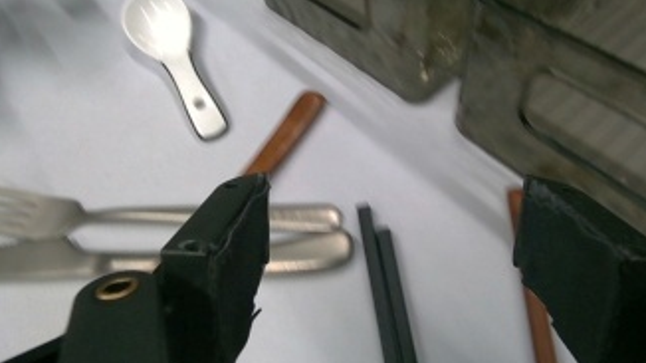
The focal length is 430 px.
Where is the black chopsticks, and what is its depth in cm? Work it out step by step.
Pixel: (387, 320)
Endpoints: (374, 309), (405, 304)
Size in the image = sqrt((405 - 374)^2 + (309 - 304)^2) = 31 px
Actual size ≈ 1.2 cm
Distance from the camera = focal length * actual size / size in the image = 430 * 1.2 / 31 = 16.6 cm
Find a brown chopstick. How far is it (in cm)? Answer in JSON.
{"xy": [538, 328], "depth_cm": 15.8}
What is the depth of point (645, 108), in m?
0.13
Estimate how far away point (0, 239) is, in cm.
21.1
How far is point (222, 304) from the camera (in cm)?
7.0
